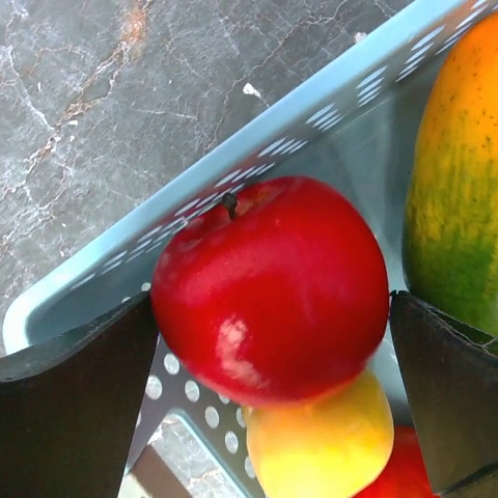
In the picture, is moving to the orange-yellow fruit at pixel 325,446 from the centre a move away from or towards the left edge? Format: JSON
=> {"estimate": "away from"}
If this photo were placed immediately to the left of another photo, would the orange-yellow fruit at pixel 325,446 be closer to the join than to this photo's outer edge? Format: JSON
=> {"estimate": "yes"}
